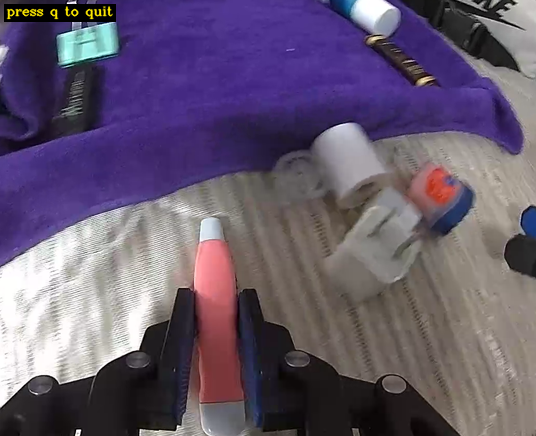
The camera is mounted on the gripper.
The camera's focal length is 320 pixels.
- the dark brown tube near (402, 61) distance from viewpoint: 21.3 cm
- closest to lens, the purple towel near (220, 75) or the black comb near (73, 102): The black comb
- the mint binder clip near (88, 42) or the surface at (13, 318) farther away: The mint binder clip near (88, 42)
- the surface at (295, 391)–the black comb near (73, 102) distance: 17.7 cm
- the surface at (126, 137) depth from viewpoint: 11.7 cm
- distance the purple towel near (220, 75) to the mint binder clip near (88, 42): 10.2 cm
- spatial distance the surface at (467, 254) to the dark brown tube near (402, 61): 15.1 cm
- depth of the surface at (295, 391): 7.3 cm
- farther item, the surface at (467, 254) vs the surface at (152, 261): The surface at (467, 254)
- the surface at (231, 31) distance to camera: 21.2 cm
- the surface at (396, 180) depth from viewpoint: 17.0 cm
